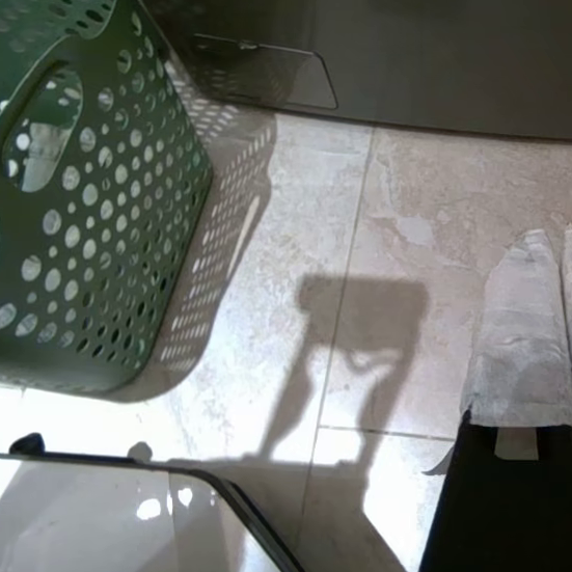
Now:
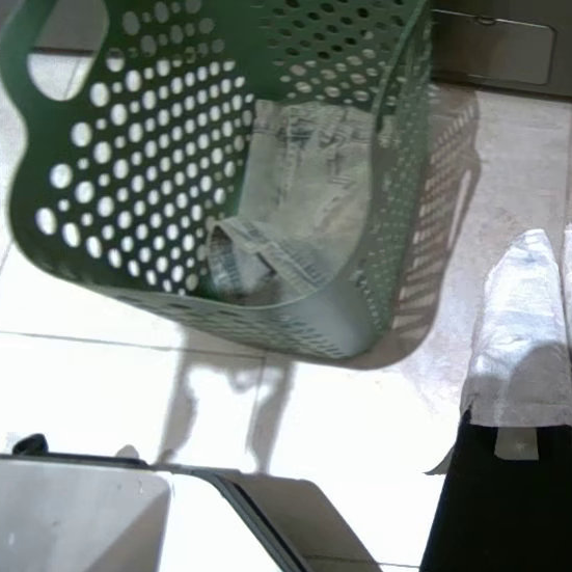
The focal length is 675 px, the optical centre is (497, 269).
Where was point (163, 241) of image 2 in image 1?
out of view
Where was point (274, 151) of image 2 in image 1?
hidden
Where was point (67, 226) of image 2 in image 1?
out of view
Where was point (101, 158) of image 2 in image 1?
out of view
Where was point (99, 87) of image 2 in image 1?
out of view
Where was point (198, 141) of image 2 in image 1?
out of view
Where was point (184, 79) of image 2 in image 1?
out of view
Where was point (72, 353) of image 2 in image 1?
out of view
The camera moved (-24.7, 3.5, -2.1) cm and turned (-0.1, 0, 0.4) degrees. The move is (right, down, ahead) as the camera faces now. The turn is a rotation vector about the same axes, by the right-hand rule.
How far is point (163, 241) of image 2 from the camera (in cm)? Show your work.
In image 1: out of view, so can't triangulate
Estimated depth ≈ 65.3 cm
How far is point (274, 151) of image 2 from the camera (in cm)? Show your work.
In image 1: hidden, so can't triangulate
Estimated depth ≈ 78.5 cm
